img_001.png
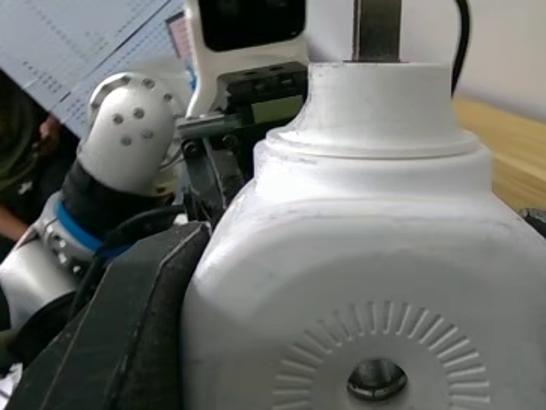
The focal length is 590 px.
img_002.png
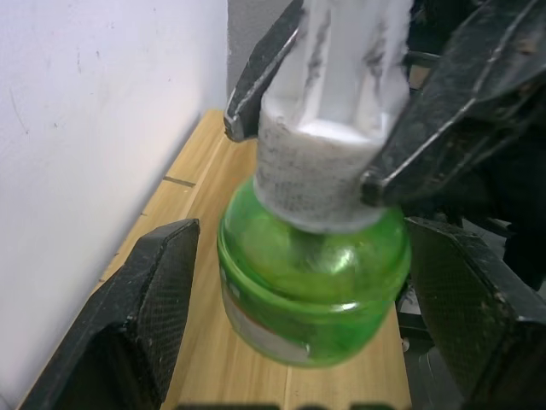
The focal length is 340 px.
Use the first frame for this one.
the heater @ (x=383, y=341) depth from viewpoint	7.9 centimetres.
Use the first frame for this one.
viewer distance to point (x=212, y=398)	8.1 centimetres.
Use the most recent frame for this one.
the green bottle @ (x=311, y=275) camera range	7.1 centimetres.
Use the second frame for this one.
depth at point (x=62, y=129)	26.3 centimetres.
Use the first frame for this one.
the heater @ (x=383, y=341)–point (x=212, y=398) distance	2.4 centimetres.
